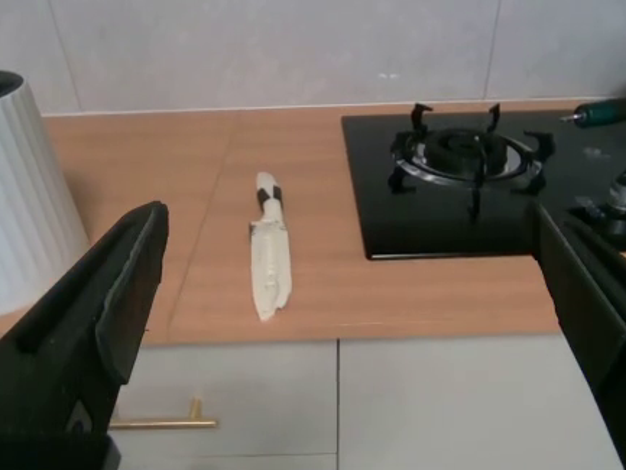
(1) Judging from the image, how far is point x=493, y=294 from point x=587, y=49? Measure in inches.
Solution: around 26.7 inches
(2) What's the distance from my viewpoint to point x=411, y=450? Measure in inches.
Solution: around 23.7 inches
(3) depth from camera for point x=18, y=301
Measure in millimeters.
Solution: around 445 millimeters
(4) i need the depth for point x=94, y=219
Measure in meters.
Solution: around 0.577 meters
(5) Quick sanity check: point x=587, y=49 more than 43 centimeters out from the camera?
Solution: yes
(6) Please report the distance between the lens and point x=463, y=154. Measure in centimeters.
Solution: around 66.1 centimeters
